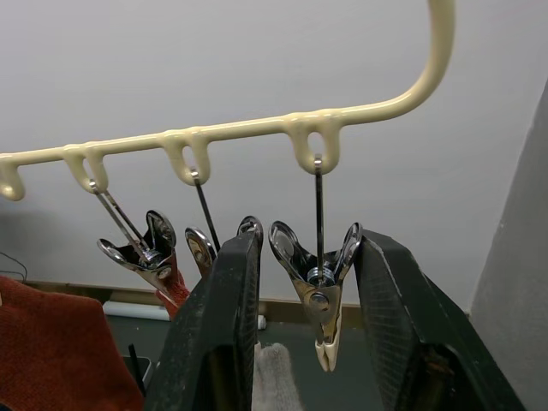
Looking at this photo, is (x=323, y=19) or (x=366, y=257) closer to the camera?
(x=366, y=257)

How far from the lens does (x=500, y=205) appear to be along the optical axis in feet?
2.264

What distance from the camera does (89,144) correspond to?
143 mm

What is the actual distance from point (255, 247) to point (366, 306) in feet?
0.109

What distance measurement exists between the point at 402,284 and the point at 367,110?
0.211ft

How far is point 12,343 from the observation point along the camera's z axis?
19.6 centimetres

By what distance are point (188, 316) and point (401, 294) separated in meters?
0.043

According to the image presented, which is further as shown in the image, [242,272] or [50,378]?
[50,378]

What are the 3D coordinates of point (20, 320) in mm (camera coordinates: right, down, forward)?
(-155, 72, 202)

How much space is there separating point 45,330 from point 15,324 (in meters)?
0.017

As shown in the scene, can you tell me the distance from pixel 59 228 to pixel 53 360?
0.851 m

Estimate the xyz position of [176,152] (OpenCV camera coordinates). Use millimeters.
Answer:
(-39, -20, 133)

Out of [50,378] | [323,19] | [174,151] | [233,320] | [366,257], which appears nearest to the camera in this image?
[233,320]

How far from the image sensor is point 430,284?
2.80 inches

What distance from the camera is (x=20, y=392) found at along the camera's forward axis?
0.631ft

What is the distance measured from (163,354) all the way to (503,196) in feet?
2.595

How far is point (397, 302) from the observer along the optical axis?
0.223 ft

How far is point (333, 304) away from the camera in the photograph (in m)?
0.113

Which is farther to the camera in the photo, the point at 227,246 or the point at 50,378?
the point at 50,378

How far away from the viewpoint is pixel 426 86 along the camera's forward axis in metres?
0.103

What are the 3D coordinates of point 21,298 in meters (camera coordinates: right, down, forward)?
(-0.160, 0.060, 0.209)

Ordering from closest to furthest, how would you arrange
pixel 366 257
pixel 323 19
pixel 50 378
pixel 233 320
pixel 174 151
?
pixel 233 320 → pixel 366 257 → pixel 174 151 → pixel 50 378 → pixel 323 19

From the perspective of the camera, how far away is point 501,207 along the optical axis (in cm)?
69.2
